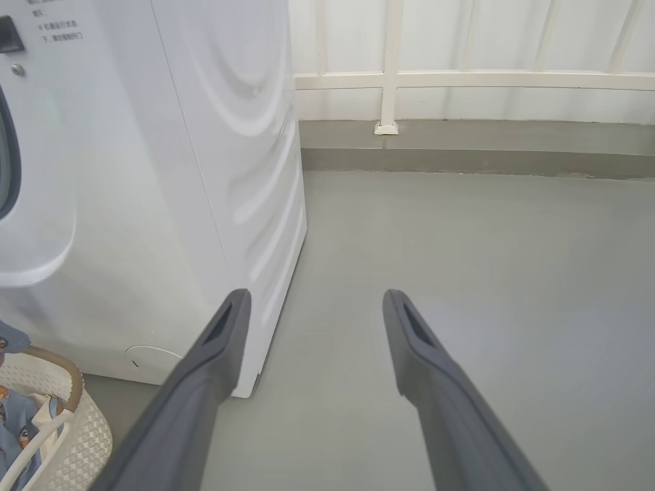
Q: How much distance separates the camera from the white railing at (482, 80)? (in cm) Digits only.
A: 93.8
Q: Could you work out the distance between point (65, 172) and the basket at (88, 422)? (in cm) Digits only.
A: 28.9
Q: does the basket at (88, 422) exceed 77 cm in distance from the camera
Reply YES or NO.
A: NO
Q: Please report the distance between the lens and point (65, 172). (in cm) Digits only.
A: 25.8
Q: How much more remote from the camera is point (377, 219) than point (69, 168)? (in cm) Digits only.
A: 57.8
